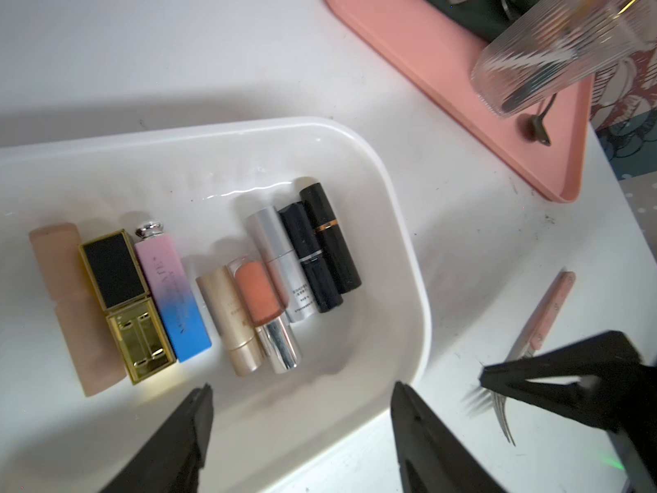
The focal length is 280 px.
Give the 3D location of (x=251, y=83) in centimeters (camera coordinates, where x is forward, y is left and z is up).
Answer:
(21.5, 6.2, 12.3)

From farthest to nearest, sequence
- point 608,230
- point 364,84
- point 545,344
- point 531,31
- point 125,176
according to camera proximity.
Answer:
1. point 608,230
2. point 545,344
3. point 531,31
4. point 364,84
5. point 125,176

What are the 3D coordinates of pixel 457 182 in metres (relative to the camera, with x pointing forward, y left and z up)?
(0.301, -0.132, 0.063)

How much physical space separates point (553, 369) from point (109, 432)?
268 mm

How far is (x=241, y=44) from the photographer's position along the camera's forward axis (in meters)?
0.21

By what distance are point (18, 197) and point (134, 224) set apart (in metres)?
0.05

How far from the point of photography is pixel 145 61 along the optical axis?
0.594 feet

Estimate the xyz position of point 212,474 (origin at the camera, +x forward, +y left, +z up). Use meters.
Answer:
(0.150, 0.065, -0.118)

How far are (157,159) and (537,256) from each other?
15.31 inches

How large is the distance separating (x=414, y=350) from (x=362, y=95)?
21.1cm

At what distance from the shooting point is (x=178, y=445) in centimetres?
6.8

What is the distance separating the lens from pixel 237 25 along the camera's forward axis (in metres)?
0.21

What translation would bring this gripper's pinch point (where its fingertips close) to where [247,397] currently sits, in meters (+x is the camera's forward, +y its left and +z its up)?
(0.091, 0.047, -0.048)

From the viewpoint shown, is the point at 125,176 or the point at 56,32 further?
the point at 56,32

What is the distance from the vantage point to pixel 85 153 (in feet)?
0.36

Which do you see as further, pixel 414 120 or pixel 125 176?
pixel 414 120

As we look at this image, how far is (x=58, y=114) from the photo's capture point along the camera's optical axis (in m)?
0.15

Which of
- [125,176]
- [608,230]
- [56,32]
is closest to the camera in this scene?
[125,176]

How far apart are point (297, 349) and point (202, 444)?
0.11 metres

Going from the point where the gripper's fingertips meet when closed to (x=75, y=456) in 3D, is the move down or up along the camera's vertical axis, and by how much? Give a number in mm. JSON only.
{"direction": "down", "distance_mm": 59}

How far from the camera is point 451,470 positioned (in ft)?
0.21

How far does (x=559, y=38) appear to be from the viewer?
274mm

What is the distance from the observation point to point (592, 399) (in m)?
0.18

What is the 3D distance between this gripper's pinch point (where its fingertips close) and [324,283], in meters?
0.11

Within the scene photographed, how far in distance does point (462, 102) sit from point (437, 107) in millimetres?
36

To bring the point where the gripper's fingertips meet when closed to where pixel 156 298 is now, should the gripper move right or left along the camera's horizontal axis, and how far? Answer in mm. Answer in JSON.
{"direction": "left", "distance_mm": 90}

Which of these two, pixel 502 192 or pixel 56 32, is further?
pixel 502 192
